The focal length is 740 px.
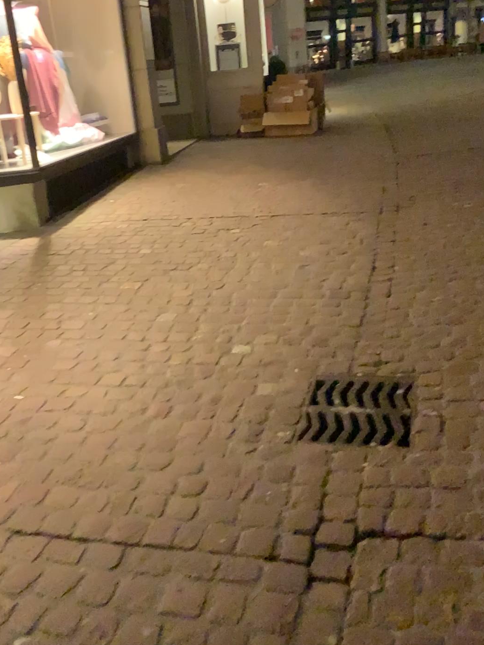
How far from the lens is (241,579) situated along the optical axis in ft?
6.26

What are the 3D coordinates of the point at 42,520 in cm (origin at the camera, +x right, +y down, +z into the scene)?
(-58, 58, 218)

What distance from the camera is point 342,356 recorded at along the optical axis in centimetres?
303

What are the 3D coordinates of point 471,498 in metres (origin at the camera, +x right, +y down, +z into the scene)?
(0.62, 0.48, 2.07)

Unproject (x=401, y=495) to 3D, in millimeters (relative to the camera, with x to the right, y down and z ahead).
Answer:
(450, 487, 2142)

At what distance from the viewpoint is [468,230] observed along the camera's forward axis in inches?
170

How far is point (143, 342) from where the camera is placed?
3285 millimetres

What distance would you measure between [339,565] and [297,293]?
1922 millimetres

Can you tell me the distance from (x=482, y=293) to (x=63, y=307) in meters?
2.04

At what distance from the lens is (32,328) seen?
11.6ft

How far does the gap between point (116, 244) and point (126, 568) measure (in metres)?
3.01

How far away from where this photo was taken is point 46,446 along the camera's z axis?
254cm

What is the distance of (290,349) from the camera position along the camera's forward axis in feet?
10.2

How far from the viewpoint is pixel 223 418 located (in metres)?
2.65

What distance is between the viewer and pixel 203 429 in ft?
8.49
